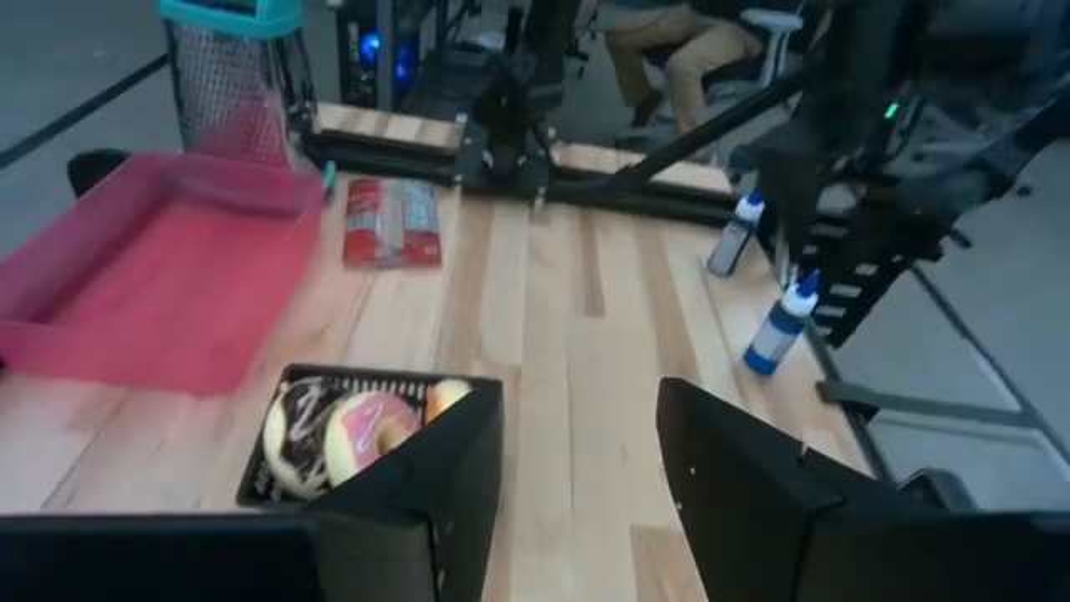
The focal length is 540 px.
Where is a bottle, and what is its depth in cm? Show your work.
Location: (786, 320)
Endpoints: (752, 370), (818, 271)
Size in pixels = sqrt((818 - 752)**2 + (370 - 271)**2) = 119 px
Actual size ~ 11.8 cm
Depth = focal length * actual size / size in pixels = 540 * 11.8 / 119 = 53.5 cm
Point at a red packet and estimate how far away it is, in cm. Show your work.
Location: (392, 211)
Endpoints: (346, 223), (437, 223)
Size in pixels = 437 - 346 = 91 px
Actual size ~ 10.1 cm
Depth = focal length * actual size / size in pixels = 540 * 10.1 / 91 = 59.9 cm
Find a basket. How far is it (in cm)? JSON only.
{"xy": [261, 494], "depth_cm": 33.0}
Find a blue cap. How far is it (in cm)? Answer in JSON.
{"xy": [808, 286], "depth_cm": 50.1}
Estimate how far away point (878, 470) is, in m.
0.487
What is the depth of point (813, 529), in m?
0.058
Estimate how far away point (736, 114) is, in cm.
66.5
